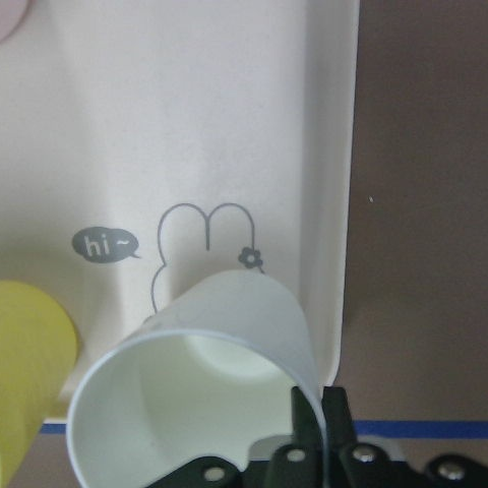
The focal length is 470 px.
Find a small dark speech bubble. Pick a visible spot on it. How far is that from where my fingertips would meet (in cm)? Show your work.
Where the fingertips would meet: at (324, 415), depth ≈ 16.0 cm
Small dark speech bubble: at (99, 244), depth ≈ 20.5 cm
Forward = object depth - fingertip depth = 20.5 - 16.0 = 4.5 cm
Right of the fingertips ≈ -9.4 cm
Down from the fingertips ≈ -5.8 cm
Straight-line distance = sqrt(forward^2 + right^2 + down^2) = sqrt(4.5^2 + (-9.4)^2 + (-5.8)^2) = 11.9 cm
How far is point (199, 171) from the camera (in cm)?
19.8
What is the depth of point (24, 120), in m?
0.19
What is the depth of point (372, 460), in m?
0.11
